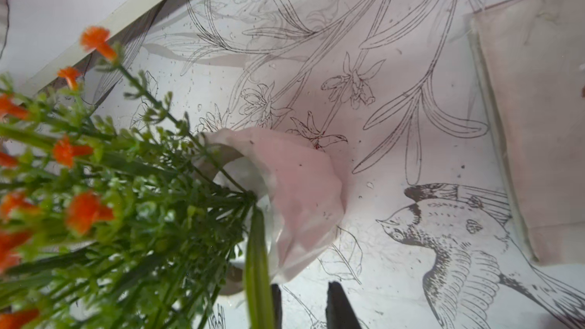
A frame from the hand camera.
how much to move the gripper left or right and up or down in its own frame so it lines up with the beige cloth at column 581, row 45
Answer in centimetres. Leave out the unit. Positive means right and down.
(+13.5, -7.4)

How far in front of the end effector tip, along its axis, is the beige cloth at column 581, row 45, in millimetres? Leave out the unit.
73

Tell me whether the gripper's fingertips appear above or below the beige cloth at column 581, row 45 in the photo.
below

